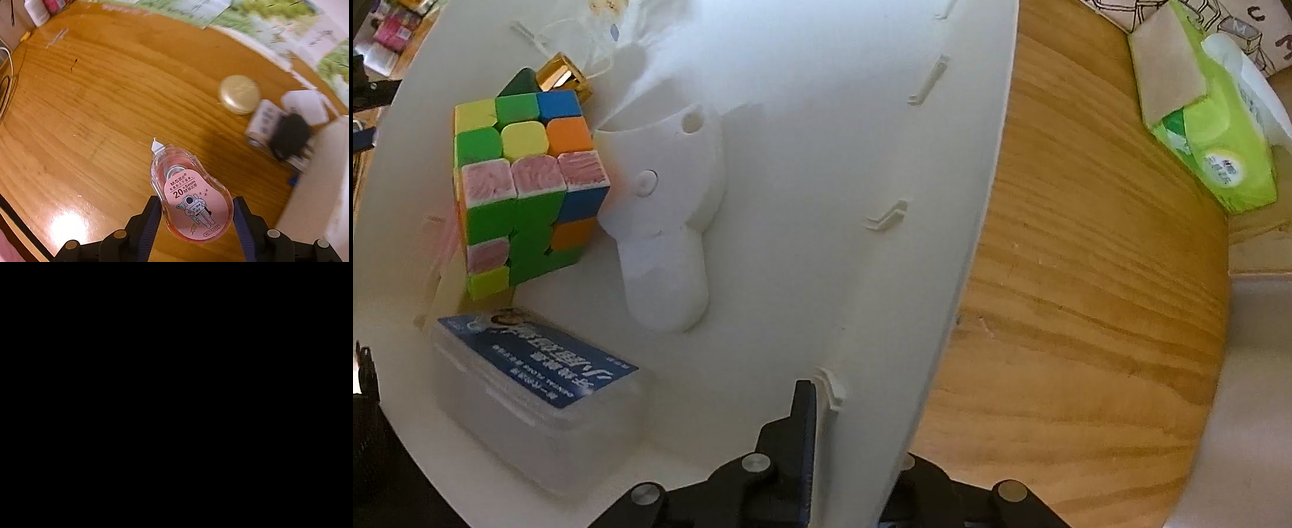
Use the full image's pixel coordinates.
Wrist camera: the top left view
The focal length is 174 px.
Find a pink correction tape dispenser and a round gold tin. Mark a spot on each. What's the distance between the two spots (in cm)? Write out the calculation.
Pink correction tape dispenser: pixel (192, 193), depth ~ 10.7 cm
Round gold tin: pixel (239, 94), depth ~ 20.8 cm
Gap in the image plane ~ 11.7 cm
Depth gap = 20.8 - 10.7 = 10.1 cm
Distance = sqrt(gap in the image plane**2 + depth gap**2) = sqrt(11.7**2 + 10.1**2) = 15.5 cm
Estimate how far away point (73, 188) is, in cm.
17.5
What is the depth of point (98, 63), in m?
0.203
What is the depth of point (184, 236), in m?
0.103
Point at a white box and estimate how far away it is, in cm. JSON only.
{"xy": [305, 105], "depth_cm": 20.4}
